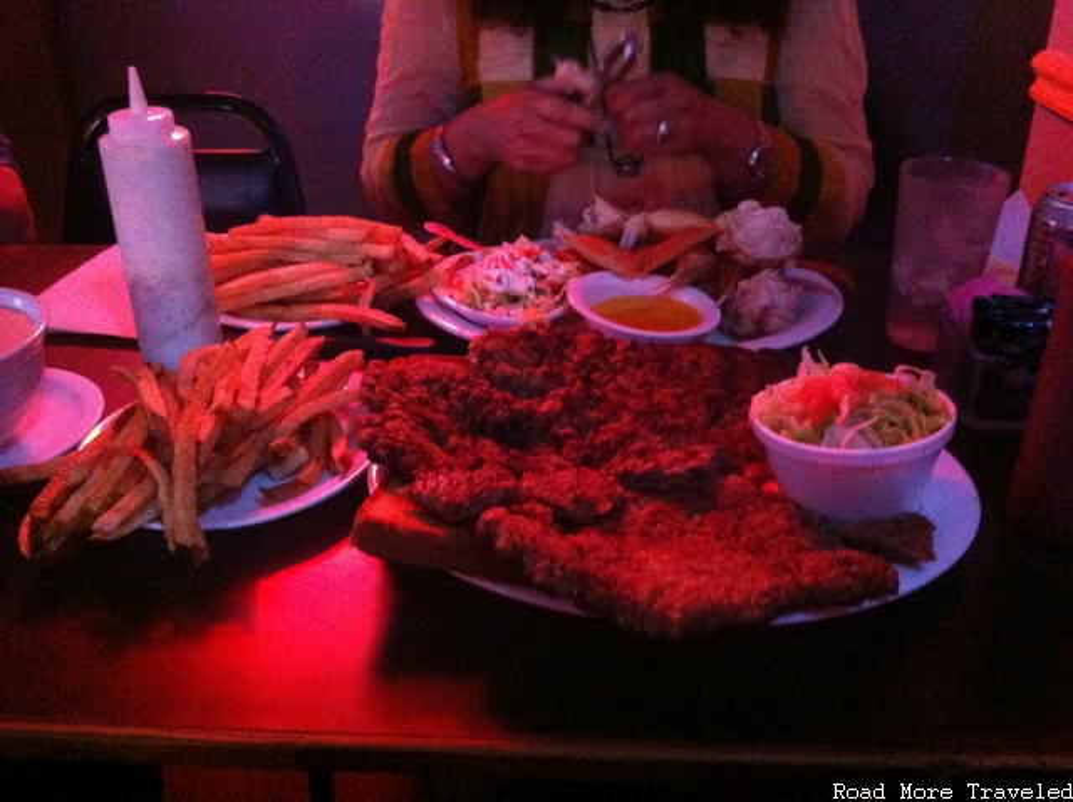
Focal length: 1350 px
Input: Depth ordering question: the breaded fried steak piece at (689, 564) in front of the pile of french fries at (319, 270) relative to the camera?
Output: Yep.
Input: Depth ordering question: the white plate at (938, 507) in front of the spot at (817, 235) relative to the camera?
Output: Yep.
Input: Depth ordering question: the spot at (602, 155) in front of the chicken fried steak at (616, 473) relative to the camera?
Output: Nope.
